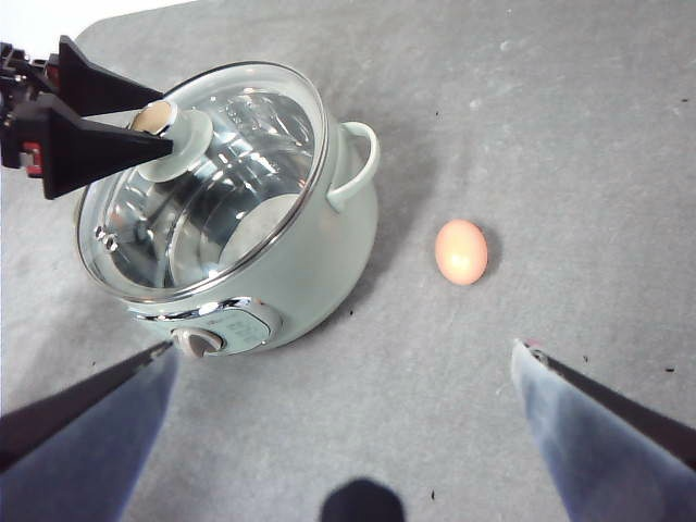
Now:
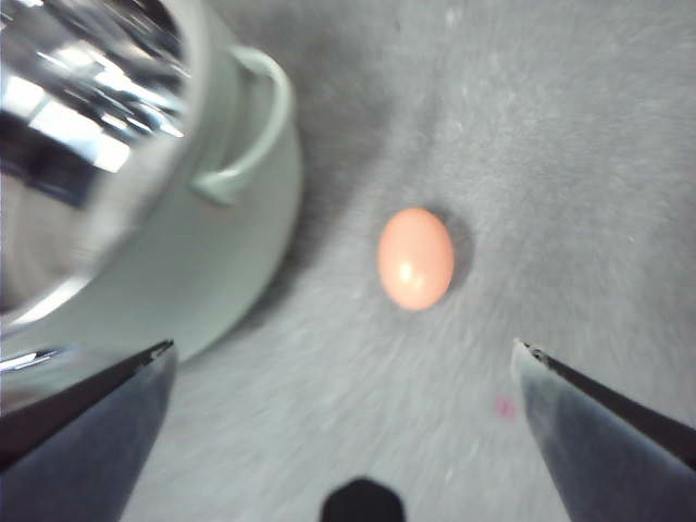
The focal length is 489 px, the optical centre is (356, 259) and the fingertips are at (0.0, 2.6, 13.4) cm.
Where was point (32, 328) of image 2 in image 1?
[215, 287]
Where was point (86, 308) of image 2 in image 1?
[253, 277]
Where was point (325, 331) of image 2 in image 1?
[400, 311]
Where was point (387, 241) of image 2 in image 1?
[441, 242]
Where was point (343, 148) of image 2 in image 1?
[404, 193]
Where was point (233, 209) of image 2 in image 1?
[344, 216]
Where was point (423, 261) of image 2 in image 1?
[467, 252]
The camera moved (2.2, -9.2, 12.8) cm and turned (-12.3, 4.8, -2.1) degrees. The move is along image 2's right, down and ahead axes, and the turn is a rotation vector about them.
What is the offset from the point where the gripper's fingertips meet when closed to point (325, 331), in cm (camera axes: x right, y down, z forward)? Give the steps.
Match in image 1: (400, 311)
Lens distortion: small
Corrected for the turn = (400, 311) rotated by (12.3, -4.8, 2.1) degrees = (359, 206)
Shift in y = 206 - 331 = -125 px
Pixels from centre = 206 - 259 = -53 px
Depth = (focal length * move down - pixels from centre * move ahead) / shift = (489 * (-9.2) - (-53) * 12.8) / (-125) = (-4498.8 - (-678.4)) / (-125) = -3820.4 / (-125) = 30.6 cm
Right of the camera = (x - centre x) * depth / focal length = (325 - 356) * 30.6 / 489 = -1.9 cm
Down from the camera = (y - centre y) * depth / focal length = (331 - 259) * 30.6 / 489 = 4.5 cm
Offset = (right, down, depth) - fingertips = (-1.9, 4.5, 30.6) - (0.0, 2.6, 13.4) = (-1.9, 1.9, 17.2) cm
Would closing now pinch that exact spot? no
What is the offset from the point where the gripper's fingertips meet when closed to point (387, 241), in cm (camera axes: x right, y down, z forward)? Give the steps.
Match in image 1: (441, 242)
Lens distortion: small
Corrected for the turn = (441, 242) rotated by (12.3, -4.8, 2.1) degrees = (404, 138)
Shift in y = 138 - 241 = -103 px
Pixels from centre = 138 - 259 = -121 px
Depth = (focal length * move down - pixels from centre * move ahead) / shift = (489 * (-9.2) - (-121) * 12.8) / (-103) = (-4498.8 - (-1548.8)) / (-103) = -2950 / (-103) = 28.6 cm
Right of the camera = (x - centre x) * depth / focal length = (387 - 356) * 28.6 / 489 = 1.8 cm
Down from the camera = (y - centre y) * depth / focal length = (241 - 259) * 28.6 / 489 = -1.1 cm
Offset = (right, down, depth) - fingertips = (1.8, -1.1, 28.6) - (0.0, 2.6, 13.4) = (1.8, -3.7, 15.2) cm
Would closing now pinch that exact spot? no
